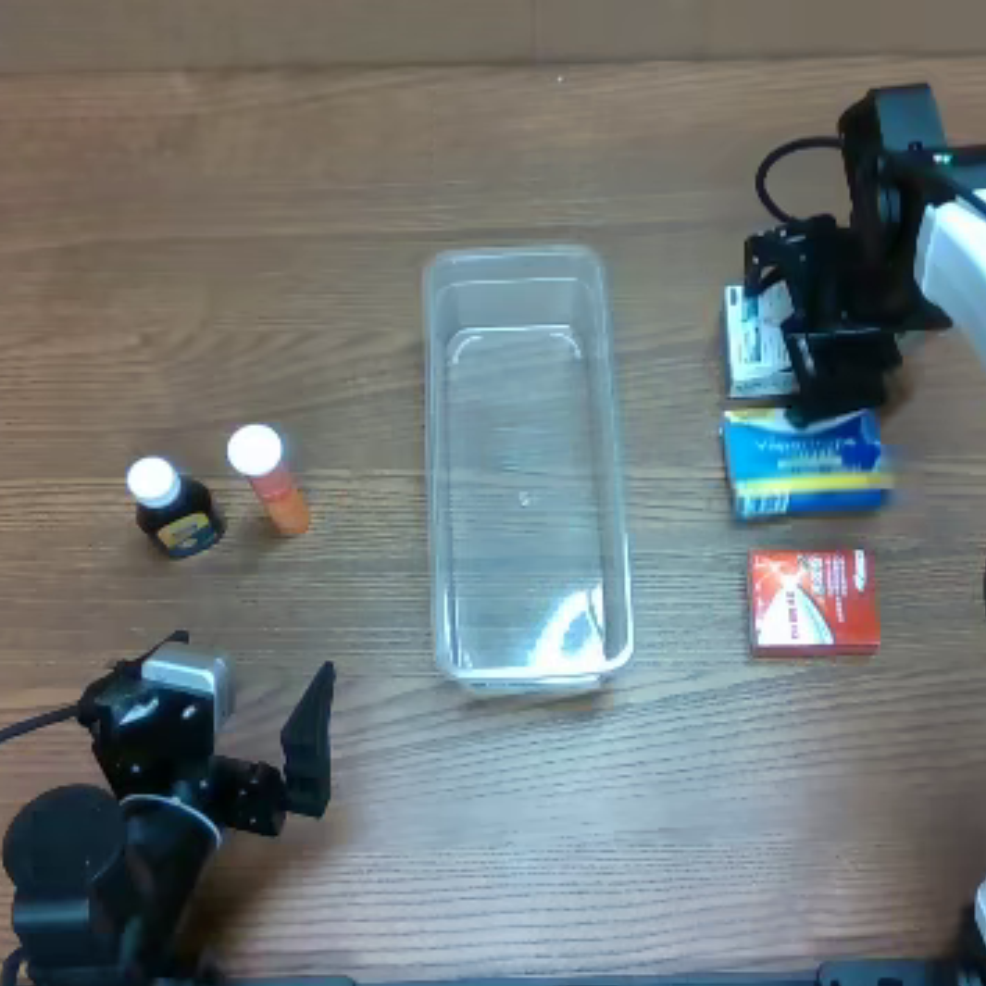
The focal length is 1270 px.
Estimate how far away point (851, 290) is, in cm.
81.4
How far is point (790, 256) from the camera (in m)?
0.86
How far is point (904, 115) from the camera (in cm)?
76.1
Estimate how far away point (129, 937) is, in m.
0.63
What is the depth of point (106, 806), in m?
0.60
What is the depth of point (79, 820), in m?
0.59
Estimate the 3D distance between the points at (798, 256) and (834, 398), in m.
0.10
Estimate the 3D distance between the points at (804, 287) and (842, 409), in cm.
8.8
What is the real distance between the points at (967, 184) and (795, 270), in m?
0.19
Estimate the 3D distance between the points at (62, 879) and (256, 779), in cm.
12.9
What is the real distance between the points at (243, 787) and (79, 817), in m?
0.11
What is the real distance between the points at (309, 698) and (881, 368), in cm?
43.9
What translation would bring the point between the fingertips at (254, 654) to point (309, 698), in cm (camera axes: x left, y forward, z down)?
-4.2, -4.8, 2.0
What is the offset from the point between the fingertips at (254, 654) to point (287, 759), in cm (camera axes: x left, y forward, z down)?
-3.3, -6.6, 5.1
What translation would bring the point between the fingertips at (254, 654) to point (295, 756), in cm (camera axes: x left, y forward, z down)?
-3.8, -7.1, 4.9
